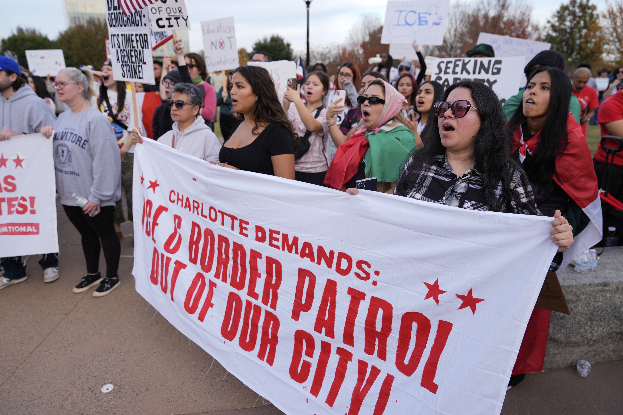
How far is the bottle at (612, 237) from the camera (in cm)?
266.0
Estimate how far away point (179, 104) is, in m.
2.465
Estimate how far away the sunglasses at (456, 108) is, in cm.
148.7
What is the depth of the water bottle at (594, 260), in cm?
245.3
